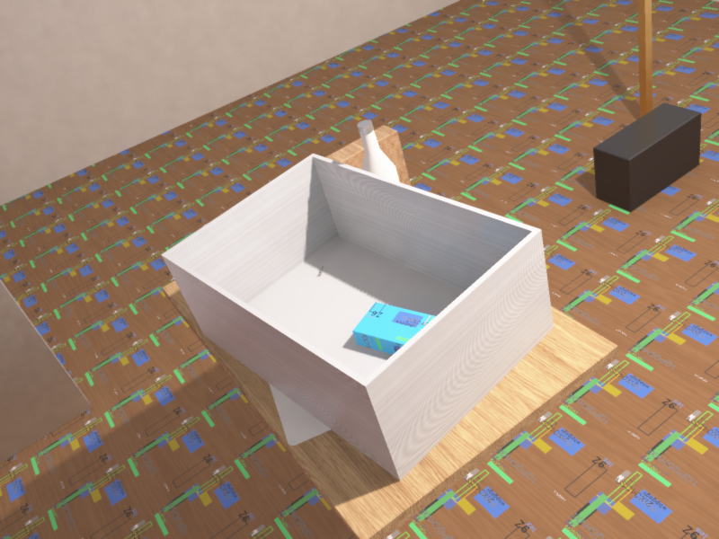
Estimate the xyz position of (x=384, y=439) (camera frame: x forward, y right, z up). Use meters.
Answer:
(1.058, 0.036, -0.251)

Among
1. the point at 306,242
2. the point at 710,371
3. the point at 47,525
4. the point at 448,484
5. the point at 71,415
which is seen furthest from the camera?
the point at 71,415

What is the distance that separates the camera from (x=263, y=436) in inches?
95.48

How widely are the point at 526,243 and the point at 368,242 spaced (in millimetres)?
521

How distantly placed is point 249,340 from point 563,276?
1.676 metres

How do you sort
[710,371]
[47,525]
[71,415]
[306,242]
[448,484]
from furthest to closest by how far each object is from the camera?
[71,415], [47,525], [710,371], [306,242], [448,484]

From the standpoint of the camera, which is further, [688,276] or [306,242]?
[688,276]

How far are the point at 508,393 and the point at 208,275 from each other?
653 millimetres

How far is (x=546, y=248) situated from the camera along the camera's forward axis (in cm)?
281.0

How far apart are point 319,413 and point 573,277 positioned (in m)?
1.670

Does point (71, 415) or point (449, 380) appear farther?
point (71, 415)

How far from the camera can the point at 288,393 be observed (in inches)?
51.03

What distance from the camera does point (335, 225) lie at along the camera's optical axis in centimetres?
166.4

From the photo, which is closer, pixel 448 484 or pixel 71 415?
pixel 448 484

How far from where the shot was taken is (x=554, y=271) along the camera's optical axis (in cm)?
269.4

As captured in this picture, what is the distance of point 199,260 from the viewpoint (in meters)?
1.448

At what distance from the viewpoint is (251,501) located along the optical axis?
222.7 cm

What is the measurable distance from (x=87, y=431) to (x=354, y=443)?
1821 mm

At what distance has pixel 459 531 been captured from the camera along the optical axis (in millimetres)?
1970

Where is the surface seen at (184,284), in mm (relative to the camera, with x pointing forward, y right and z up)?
(1395, -340, -29)

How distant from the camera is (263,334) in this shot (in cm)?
119.9

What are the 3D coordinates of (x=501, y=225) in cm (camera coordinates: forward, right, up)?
(120.6, 24.0, 7.5)

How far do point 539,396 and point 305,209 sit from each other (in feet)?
2.227
